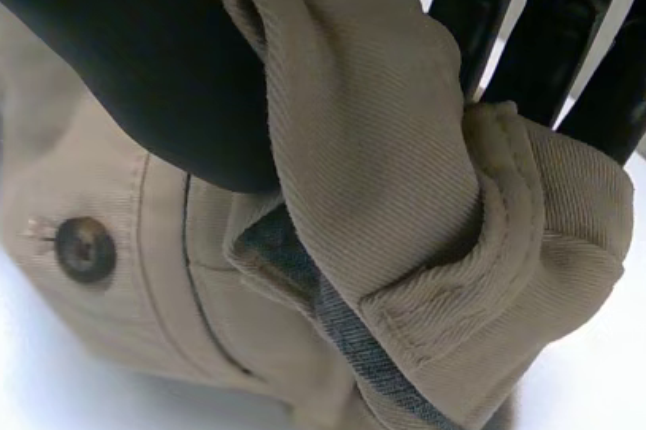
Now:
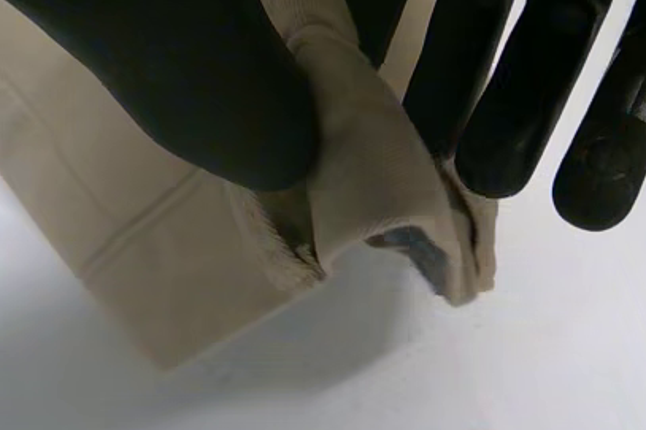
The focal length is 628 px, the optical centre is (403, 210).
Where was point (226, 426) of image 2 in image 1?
out of view
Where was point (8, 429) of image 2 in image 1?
out of view
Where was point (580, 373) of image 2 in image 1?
out of view
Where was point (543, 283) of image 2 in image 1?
out of view
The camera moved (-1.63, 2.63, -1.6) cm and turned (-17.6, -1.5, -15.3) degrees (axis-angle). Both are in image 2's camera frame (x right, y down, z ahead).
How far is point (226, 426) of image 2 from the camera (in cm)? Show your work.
Same point in image 1: out of view, so can't triangulate
Depth by eye ≈ 20.6 cm
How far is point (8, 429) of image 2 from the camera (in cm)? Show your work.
Same point in image 1: out of view, so can't triangulate
Depth by eye ≈ 17.2 cm
